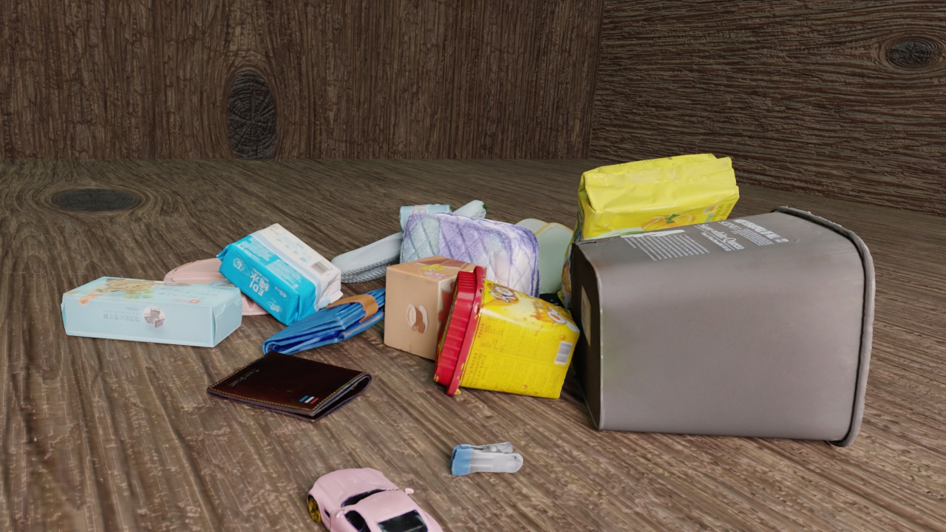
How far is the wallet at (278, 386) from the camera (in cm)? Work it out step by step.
Opposite edges: (207, 391), (371, 376)
Physical size parallel to the image plane: about 15.5 cm
Size in pixels = sqrt((371 - 207)^2 + (391 - 376)^2) = 165 px
Focal length: about 680 px
Depth = focal length * physical size / size in pixels = 680 * 15.5 / 165 = 63.9 cm
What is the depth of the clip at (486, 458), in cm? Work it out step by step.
Opposite edges: (451, 461), (522, 457)
Physical size parallel to the image plane: about 5.6 cm
Size in pixels = sqrt((522 - 451)^2 + (461 - 457)^2) = 71 px
Depth = focal length * physical size / size in pixels = 680 * 5.6 / 71 = 53.6 cm
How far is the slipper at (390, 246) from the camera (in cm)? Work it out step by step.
Opposite edges: (341, 281), (480, 200)
Physical size parallel to the image plane: about 23.5 cm
Size in pixels = sqrt((480 - 341)^2 + (281 - 200)^2) = 161 px
Depth = focal length * physical size / size in pixels = 680 * 23.5 / 161 = 99.3 cm
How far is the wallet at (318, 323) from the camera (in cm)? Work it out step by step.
Opposite edges: (263, 351), (384, 305)
Physical size parallel to the image plane: about 14.4 cm
Size in pixels = sqrt((384 - 263)^2 + (351 - 305)^2) = 129 px
Depth = focal length * physical size / size in pixels = 680 * 14.4 / 129 = 75.9 cm
